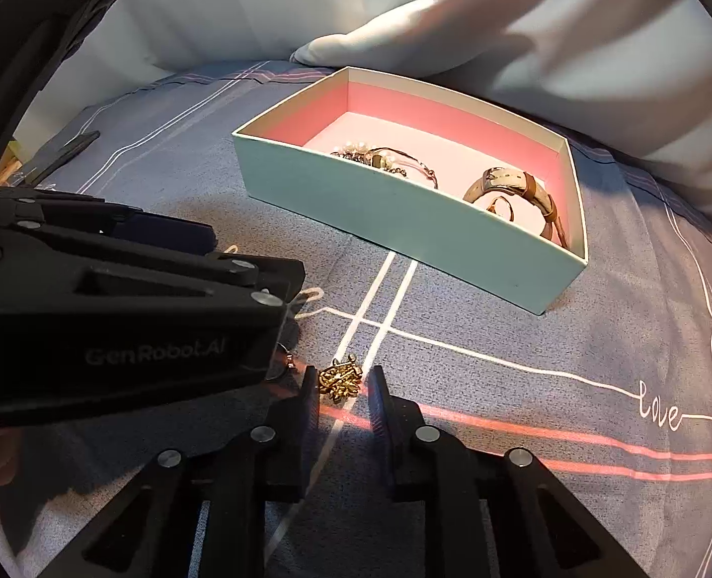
Compared with the spot at (261, 217), is the spot at (299, 359) farther from the camera? no
The gold leaf-shaped earring at (341, 376) is how far from the spot at (476, 474)? 0.072 metres
So which is further, the spot at (475, 335) or the spot at (498, 421)? the spot at (475, 335)
Which has the lower depth value, the spot at (476, 474) or the gold leaf-shaped earring at (341, 376)? the spot at (476, 474)
Depth to the spot at (588, 403), please. 0.113 metres
The spot at (498, 421) to the spot at (475, 335), how far? 0.043 metres
What's the depth to the spot at (280, 158)? 0.153 metres
